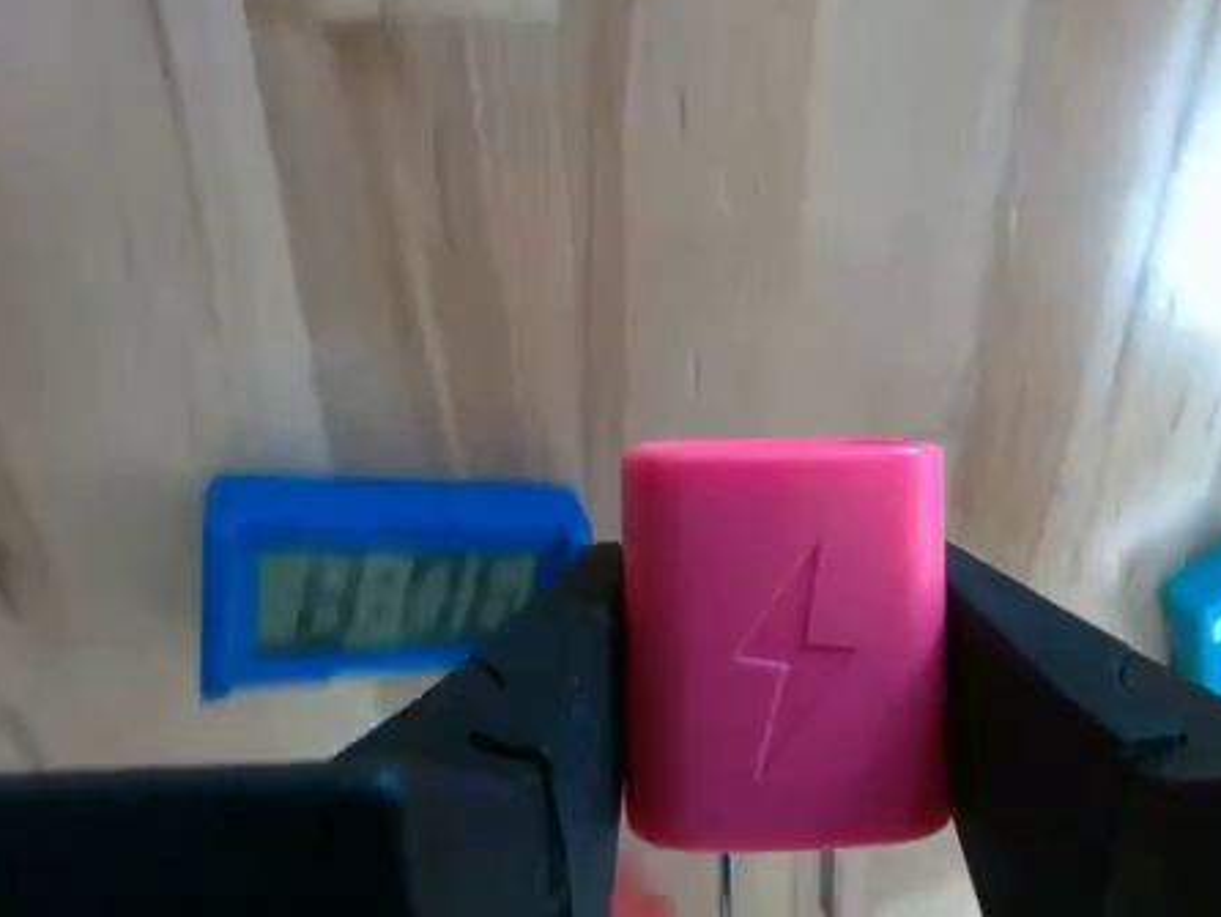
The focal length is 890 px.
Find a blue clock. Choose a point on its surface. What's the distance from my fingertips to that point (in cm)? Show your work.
Where the fingertips would meet: at (787, 576), depth ≈ 10.9 cm
Blue clock: at (381, 584), depth ≈ 14.6 cm
Forward = object depth - fingertip depth = 14.6 - 10.9 = 3.7 cm
Right of the fingertips ≈ -6.3 cm
Down from the fingertips ≈ 0.8 cm
Distance = sqrt(forward^2 + right^2 + down^2) = sqrt(3.7^2 + (-6.3)^2 + 0.8^2) = 7.3 cm
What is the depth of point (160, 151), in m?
0.119
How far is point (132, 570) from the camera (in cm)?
14.4
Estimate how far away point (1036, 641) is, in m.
0.077
